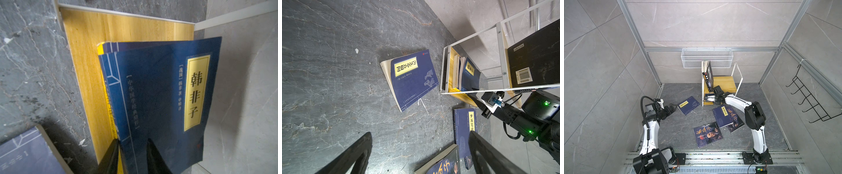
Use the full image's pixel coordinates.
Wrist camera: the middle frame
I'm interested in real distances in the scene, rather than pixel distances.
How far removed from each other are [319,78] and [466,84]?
0.431m

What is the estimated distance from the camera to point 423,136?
0.305 meters

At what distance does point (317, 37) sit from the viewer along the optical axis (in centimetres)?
17.5

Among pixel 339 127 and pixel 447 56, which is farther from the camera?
pixel 447 56

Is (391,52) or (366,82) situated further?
(391,52)

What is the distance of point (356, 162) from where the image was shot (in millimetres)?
80

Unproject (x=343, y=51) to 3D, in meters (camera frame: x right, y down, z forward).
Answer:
(-0.157, -0.059, 0.199)

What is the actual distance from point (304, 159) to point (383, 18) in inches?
12.04

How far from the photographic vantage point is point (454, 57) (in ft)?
1.391

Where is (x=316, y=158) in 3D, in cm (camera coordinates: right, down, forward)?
(-16.6, 11.3, 15.6)

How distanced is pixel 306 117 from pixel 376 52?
165mm

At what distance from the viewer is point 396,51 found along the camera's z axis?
0.281 meters

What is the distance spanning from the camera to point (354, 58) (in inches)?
8.25

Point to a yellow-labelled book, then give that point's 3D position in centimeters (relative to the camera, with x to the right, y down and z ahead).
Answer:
(412, 78), at (-2.4, -1.2, 29.2)

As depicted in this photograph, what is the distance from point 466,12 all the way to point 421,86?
39.0 centimetres

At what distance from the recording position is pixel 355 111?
0.197 m

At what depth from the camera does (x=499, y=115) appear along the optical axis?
329mm

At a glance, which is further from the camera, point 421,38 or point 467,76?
point 467,76
